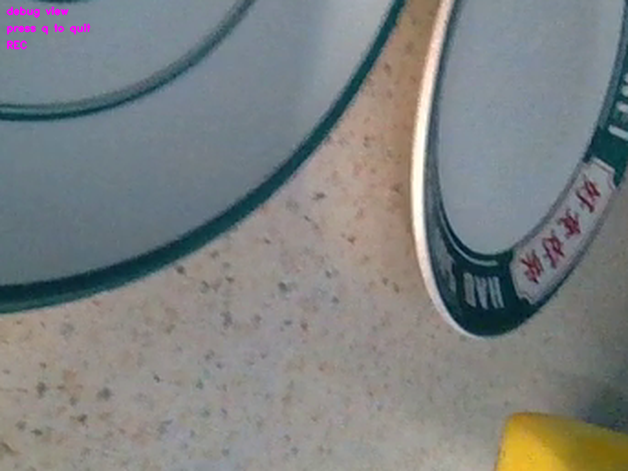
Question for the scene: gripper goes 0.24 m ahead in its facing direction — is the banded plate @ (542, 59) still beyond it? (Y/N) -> N
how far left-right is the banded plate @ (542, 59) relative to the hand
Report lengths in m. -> That's 0.108 m right.
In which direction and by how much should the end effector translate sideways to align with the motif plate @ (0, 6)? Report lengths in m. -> I'd say 0.035 m left.
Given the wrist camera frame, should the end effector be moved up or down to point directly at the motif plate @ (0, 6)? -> Go up.
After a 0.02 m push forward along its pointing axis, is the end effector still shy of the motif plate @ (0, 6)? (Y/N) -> Y
